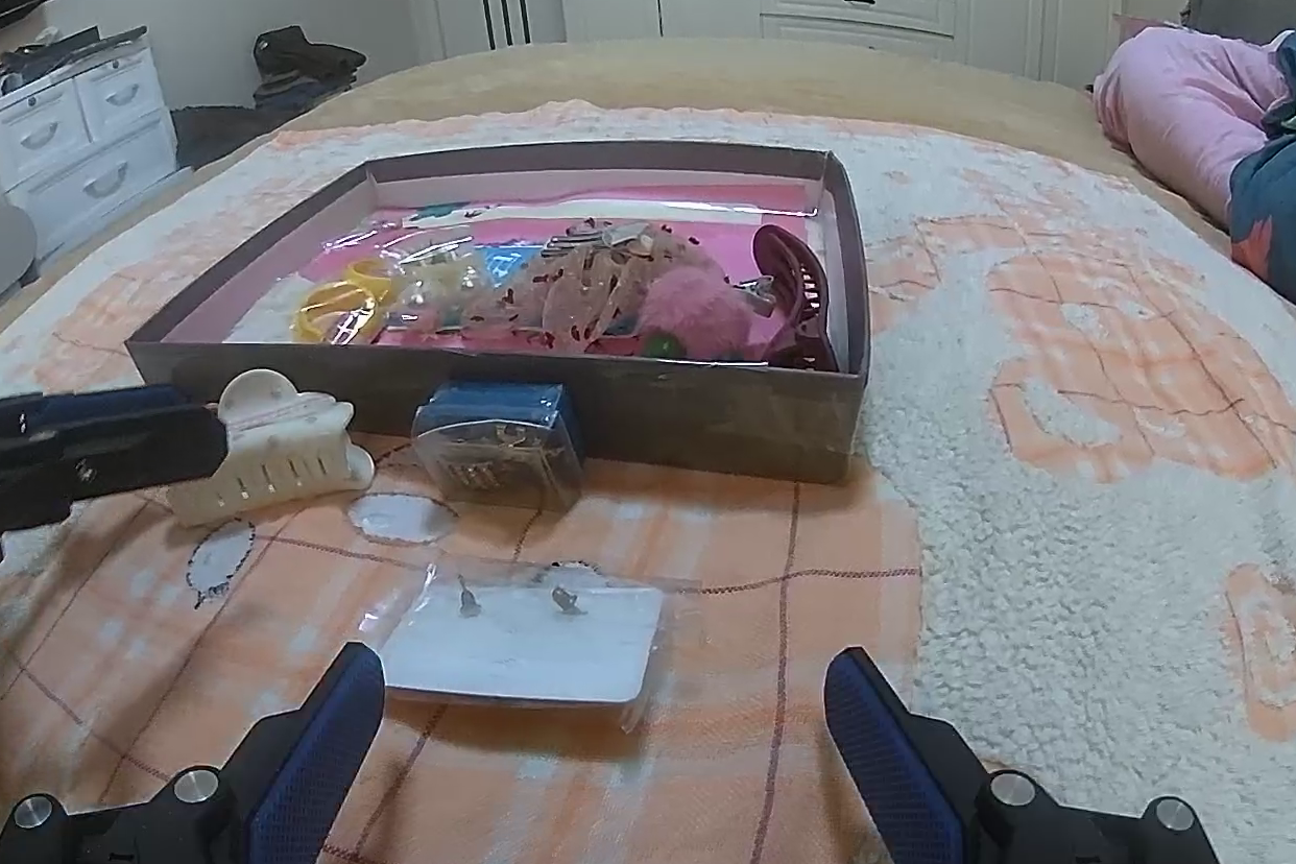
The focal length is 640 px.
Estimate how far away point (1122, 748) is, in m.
0.10
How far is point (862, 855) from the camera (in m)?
0.10
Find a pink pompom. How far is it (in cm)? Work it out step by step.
Position in the image: (694, 316)
Opposite edges: (642, 307), (752, 320)
Span in the image = sqrt((752 - 642)**2 + (320 - 307)**2) = 111 px
Real span ~ 3.7 cm
Depth = focal length * real span / span in the image = 640 * 3.7 / 111 = 21.3 cm
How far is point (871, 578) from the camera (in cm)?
15.1
